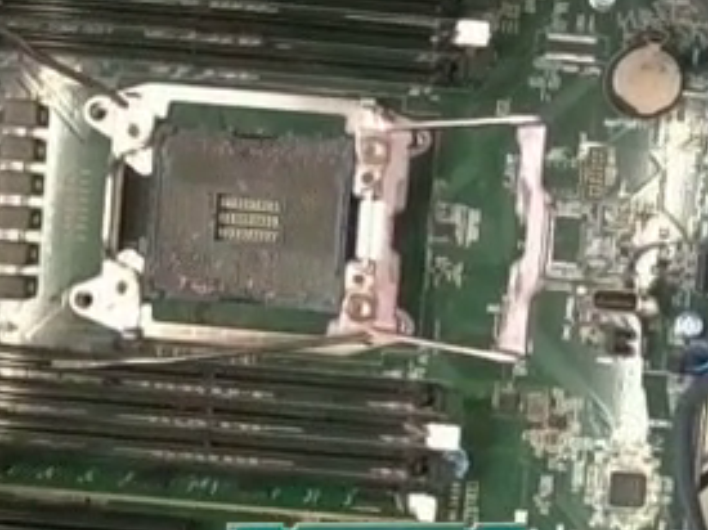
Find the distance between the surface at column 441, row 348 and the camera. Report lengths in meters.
about 0.31 metres
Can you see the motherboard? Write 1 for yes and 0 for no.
1
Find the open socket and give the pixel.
column 243, row 212
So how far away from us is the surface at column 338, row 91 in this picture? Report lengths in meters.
about 0.31 metres
